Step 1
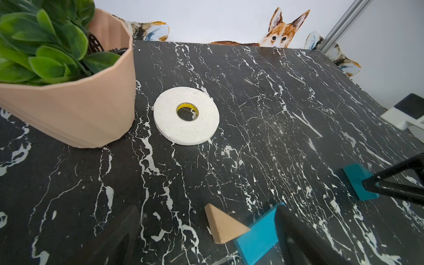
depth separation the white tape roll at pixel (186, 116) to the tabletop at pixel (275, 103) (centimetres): 8.1
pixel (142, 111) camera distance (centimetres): 26.5
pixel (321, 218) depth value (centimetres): 23.3
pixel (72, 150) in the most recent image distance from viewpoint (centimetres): 20.5
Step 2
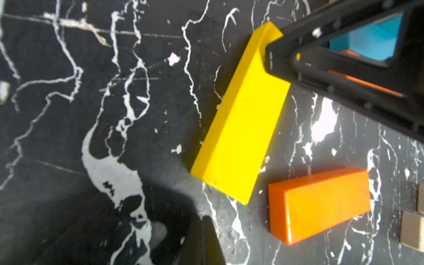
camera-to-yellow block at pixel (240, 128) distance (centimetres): 9.8
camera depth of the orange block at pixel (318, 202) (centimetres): 12.6
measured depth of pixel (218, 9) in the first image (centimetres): 40.0
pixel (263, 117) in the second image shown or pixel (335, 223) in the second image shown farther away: pixel (335, 223) in the second image shown
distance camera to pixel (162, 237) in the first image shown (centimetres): 17.7
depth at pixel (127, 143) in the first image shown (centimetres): 22.8
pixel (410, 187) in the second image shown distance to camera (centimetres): 22.6
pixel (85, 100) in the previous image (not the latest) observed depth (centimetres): 13.4
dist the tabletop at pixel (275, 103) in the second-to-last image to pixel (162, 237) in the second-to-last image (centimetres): 33.8
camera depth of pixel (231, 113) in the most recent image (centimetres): 9.5
